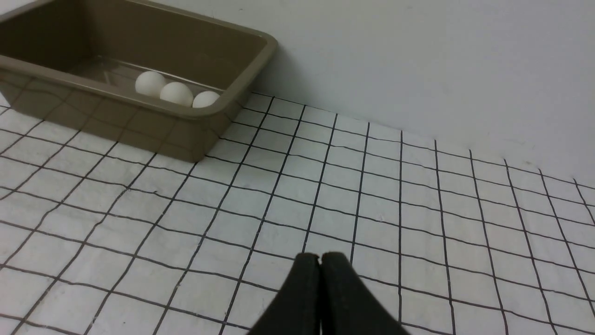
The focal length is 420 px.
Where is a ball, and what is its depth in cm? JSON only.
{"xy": [149, 84], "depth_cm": 52.5}
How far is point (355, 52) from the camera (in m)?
0.551
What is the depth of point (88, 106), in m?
0.450
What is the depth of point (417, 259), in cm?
42.7
